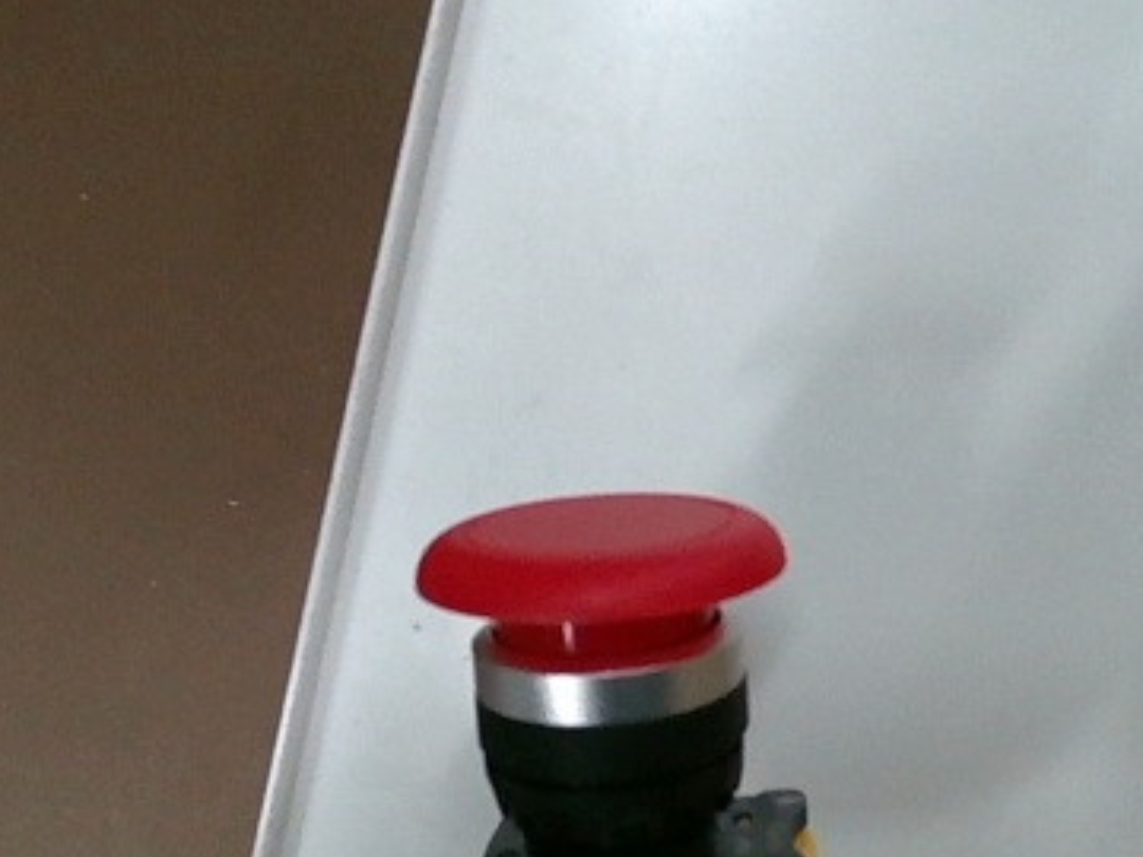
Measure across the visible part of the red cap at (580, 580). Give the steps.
True span ≈ 3.6 cm
Edge pixels: (417, 580), (769, 580)
Span in pixels = 769 - 417 = 352 px
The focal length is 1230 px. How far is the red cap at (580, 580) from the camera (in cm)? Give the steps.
Depth = focal length · true span / span in pixels = 1230 · 3.6 / 352 = 12.6 cm
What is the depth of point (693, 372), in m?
0.196
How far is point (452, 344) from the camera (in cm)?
19.4
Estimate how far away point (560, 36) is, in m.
0.187
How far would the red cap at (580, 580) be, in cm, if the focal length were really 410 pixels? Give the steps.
Depth = focal length · true span / span in pixels = 410 · 3.6 / 352 = 4.2 cm
